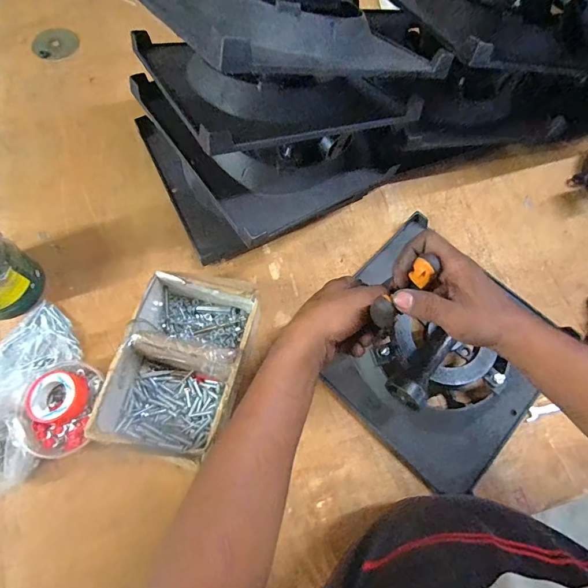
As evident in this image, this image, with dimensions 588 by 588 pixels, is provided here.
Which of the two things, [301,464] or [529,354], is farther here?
[301,464]

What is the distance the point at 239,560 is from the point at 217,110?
1.479 feet

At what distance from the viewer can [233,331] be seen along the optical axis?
545 millimetres

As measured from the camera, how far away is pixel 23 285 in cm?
52.8

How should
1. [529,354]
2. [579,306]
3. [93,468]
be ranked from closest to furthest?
[529,354] < [93,468] < [579,306]

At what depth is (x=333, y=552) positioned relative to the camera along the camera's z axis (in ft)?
1.507

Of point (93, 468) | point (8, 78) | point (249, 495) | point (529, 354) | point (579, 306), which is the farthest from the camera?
point (8, 78)

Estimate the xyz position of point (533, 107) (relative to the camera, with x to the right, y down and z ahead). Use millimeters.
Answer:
(373, -291, 592)

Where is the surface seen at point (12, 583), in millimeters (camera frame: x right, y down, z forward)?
(-328, 336, 442)

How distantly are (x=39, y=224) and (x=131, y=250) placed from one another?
161 millimetres

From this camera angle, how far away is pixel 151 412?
50.5 centimetres

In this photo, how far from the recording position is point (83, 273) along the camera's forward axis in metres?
0.584

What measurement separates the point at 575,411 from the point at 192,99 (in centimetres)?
51.8

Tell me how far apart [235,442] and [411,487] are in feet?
0.990

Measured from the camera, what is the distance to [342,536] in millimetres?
465

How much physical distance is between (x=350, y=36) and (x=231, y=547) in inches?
18.86

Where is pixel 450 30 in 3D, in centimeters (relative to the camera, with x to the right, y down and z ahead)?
(22.5, -37.7, 54.4)

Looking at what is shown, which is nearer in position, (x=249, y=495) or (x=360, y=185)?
(x=249, y=495)

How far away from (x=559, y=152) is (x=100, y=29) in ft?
2.969

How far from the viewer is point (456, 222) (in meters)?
0.633

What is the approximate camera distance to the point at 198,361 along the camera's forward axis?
45.6 cm

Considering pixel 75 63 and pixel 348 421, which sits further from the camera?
pixel 75 63

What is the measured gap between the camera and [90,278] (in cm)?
58.3
